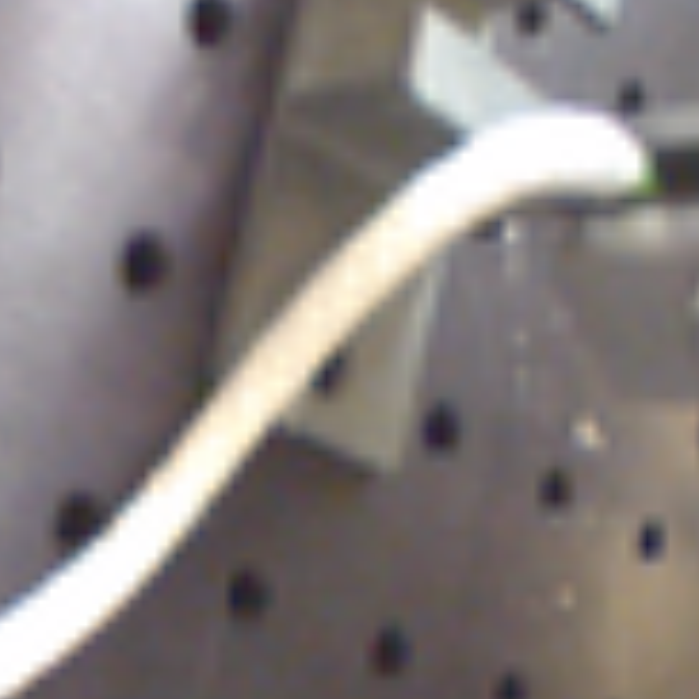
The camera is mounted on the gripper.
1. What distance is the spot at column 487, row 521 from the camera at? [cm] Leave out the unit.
18.0
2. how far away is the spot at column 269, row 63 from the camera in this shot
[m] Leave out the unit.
0.154
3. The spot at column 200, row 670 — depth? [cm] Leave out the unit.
15.3
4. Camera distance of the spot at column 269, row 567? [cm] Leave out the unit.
15.8
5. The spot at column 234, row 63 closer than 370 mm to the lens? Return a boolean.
True
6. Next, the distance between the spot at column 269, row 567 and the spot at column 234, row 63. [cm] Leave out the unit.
5.0
